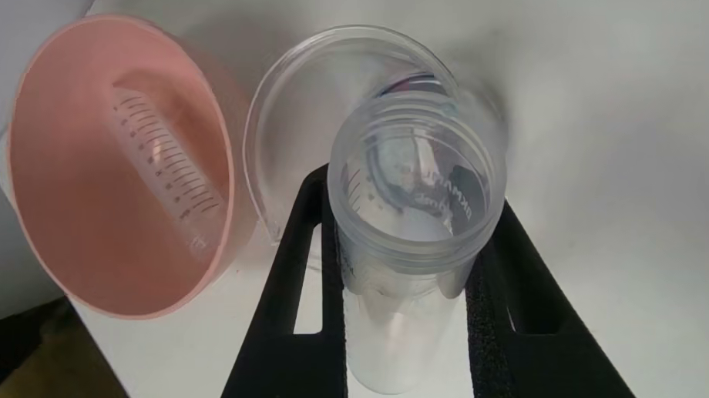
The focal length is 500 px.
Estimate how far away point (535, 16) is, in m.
0.232
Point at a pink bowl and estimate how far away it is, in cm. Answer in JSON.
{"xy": [98, 248], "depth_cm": 28.9}
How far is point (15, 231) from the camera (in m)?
0.518
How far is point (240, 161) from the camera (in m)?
0.223
